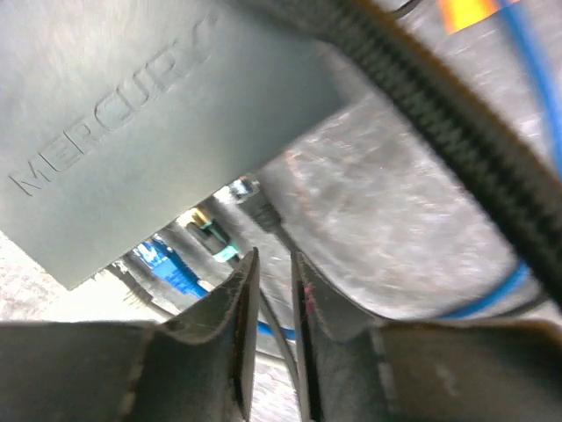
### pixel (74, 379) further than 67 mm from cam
No.

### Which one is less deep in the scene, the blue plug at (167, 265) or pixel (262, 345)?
The blue plug at (167, 265) is closer.

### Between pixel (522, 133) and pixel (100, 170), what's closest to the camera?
Pixel (100, 170) sits closer.

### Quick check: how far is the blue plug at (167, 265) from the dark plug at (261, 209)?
Around 56 mm, point to point.

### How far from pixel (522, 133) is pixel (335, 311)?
approx 150 mm

